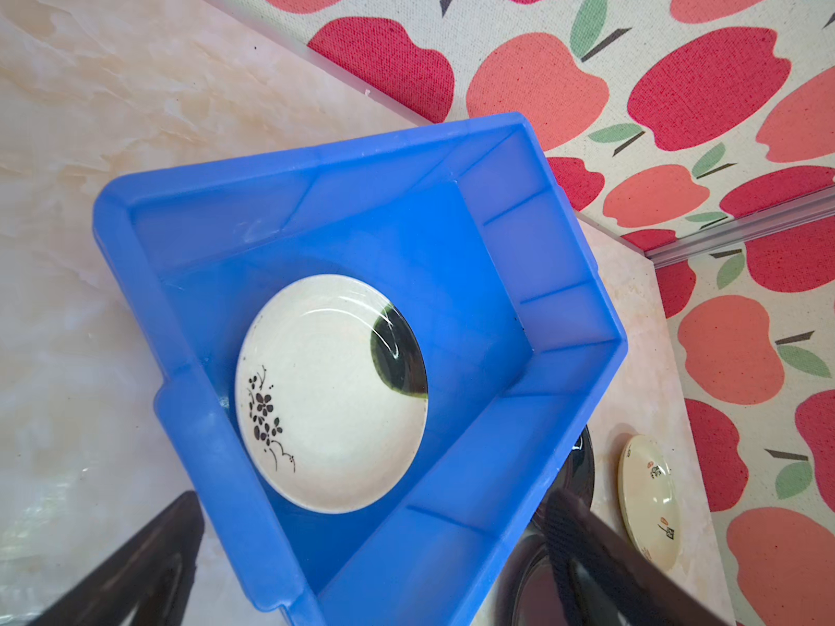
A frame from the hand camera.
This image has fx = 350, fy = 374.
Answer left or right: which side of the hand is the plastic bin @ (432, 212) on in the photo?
right
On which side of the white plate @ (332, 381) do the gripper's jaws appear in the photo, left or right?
right
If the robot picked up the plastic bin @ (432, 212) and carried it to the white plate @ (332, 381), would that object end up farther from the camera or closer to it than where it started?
closer
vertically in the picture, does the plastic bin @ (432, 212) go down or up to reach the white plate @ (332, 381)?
down
